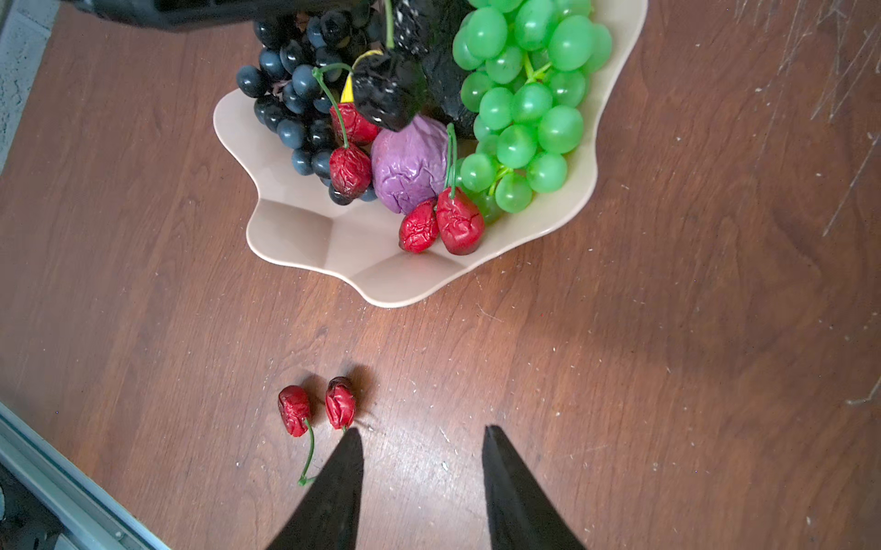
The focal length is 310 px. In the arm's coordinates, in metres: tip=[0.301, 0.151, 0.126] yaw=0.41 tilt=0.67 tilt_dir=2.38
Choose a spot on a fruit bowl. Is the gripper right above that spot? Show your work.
Fruit bowl: at (341, 241)
Where the gripper would land: (473, 373)
Gap right in the picture ~ -0.081 m
Gap up in the picture ~ 0.083 m
Picture right, in the arm's axes = (cos(yaw), sin(yaw)) = (cos(0.41), sin(0.41)) = (0.917, 0.399)
Picture up, in the arm's axes = (-sin(yaw), cos(yaw)) = (-0.399, 0.917)
Move = gap right * picture right + gap up * picture up = -0.081 * (0.917, 0.399) + 0.083 * (-0.399, 0.917) = (-0.107, 0.044) m
New position = tip + move = (0.301, 0.151) + (-0.107, 0.044) = (0.194, 0.195) m
Length of the move = sqrt((-0.107)**2 + 0.044**2) = 0.116 m
Lined up (within 0.02 m)? 0.116 >= 0.02, so no
